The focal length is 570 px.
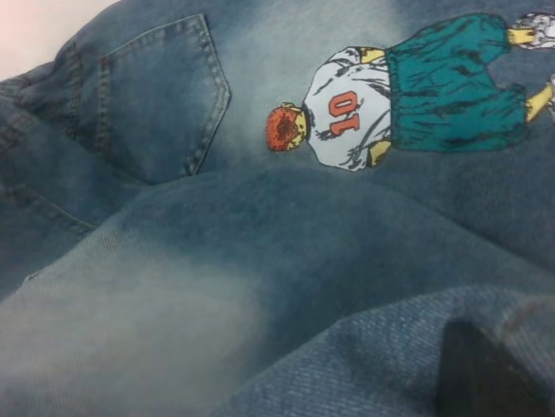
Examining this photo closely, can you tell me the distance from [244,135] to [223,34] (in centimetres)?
7.3

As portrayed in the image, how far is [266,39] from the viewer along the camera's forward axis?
35.4cm

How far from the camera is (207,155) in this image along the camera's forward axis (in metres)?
0.362

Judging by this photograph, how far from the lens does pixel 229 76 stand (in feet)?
1.190

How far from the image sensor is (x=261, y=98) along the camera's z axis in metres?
0.349

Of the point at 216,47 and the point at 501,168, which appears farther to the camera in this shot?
the point at 216,47

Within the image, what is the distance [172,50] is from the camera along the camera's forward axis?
1.271 feet

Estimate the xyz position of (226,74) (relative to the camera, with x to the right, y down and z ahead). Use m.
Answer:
(-0.032, -0.085, 0.364)

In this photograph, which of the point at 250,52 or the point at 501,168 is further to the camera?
the point at 250,52

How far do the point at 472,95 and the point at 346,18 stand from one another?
3.61 inches

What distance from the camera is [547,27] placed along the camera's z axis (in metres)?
0.272

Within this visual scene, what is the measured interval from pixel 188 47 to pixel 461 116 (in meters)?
0.190

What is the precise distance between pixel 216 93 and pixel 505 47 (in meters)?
0.170

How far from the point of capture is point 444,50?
292 mm

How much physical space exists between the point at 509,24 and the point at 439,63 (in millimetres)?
36

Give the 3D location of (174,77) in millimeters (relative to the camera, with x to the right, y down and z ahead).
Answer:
(-68, -87, 383)

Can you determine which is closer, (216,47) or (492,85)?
(492,85)

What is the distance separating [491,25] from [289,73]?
113 millimetres

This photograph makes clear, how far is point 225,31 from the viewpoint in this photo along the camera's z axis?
371mm

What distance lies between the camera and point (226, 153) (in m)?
0.355

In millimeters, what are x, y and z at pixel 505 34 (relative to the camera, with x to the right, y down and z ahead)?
(109, -84, 281)
